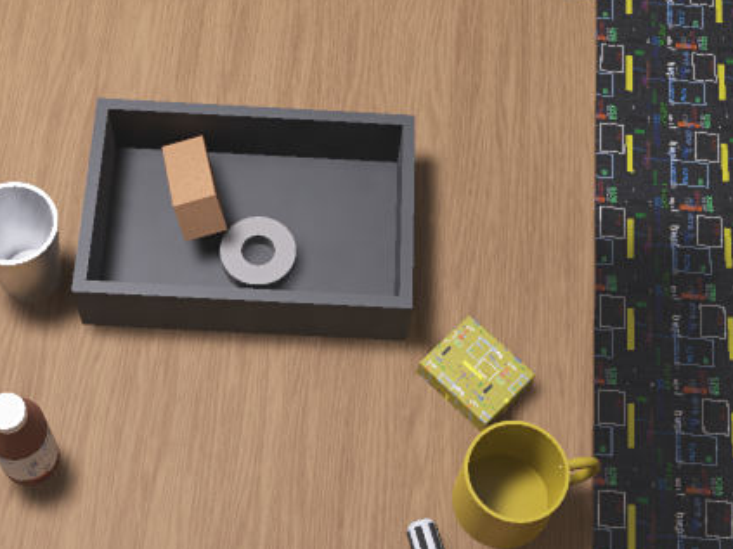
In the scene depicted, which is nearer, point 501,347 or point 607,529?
point 501,347

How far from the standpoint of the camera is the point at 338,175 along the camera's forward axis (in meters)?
1.356

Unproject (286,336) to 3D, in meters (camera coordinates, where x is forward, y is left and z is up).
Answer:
(1.284, 0.074, -0.058)

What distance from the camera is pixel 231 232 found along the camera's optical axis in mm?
1301

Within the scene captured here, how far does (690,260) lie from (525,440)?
1056 mm

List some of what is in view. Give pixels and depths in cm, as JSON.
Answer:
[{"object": "mug", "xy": [513, 484], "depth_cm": 123.2}, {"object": "cup", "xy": [16, 234], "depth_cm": 127.4}]

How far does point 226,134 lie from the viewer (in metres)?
1.326

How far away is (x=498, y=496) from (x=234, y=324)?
11.20 inches

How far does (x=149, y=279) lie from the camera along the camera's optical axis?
1.297 m

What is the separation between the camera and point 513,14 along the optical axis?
145.3cm

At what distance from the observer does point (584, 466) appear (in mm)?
1168

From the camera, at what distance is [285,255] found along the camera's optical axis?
129.5 centimetres

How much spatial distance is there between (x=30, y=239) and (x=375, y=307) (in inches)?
13.15

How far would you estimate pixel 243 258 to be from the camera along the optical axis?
1291 mm

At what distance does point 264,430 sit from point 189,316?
0.124 metres

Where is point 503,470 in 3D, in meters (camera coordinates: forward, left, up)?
(1.237, -0.123, -0.175)
